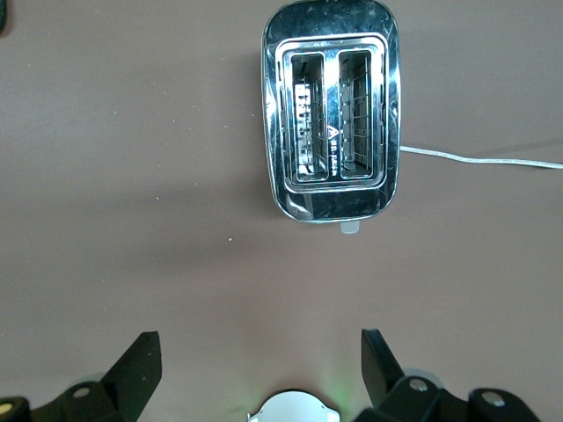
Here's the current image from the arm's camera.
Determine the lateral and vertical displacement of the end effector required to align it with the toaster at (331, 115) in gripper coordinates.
Right 6.6 cm, up 14.2 cm

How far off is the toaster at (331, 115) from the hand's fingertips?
About 28.2 cm

